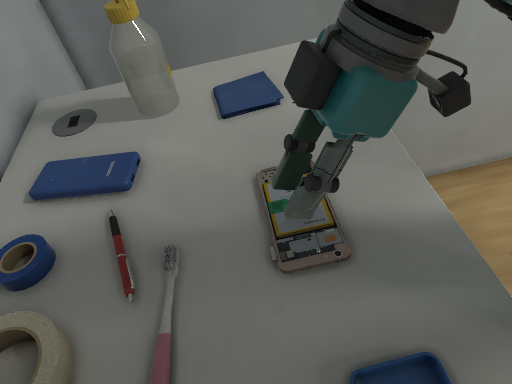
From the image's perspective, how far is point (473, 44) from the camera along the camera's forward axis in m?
1.053

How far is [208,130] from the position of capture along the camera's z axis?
1.809 ft

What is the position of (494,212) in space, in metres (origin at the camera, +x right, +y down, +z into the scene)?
(0.797, 0.069, 1.253)

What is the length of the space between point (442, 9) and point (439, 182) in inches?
51.20

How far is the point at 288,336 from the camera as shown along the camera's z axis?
32.2 centimetres

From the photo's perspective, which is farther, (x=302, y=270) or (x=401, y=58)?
(x=302, y=270)

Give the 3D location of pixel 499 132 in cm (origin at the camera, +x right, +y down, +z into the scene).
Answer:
(85.1, -20.8, 131.0)

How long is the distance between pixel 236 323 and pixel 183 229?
0.435 feet

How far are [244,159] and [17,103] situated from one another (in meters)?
0.433

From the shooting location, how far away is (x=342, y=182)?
0.437m

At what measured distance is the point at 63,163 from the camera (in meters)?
0.522

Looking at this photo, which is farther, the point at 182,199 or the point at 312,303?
the point at 182,199

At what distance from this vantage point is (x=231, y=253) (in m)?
0.391

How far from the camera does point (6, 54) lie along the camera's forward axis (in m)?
0.641

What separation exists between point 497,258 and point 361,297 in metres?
1.030

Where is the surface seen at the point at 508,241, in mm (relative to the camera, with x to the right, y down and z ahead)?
(789, 155, 1171)

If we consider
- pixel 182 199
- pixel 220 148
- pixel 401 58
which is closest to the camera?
pixel 401 58

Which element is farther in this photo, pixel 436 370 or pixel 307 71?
pixel 436 370

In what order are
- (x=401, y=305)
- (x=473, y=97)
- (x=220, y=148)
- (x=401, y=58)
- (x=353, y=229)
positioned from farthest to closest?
(x=473, y=97) → (x=220, y=148) → (x=353, y=229) → (x=401, y=305) → (x=401, y=58)

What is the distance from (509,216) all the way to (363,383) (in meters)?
1.212

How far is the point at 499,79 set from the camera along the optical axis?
1152 millimetres

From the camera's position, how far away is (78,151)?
566mm

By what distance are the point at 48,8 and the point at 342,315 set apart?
887mm
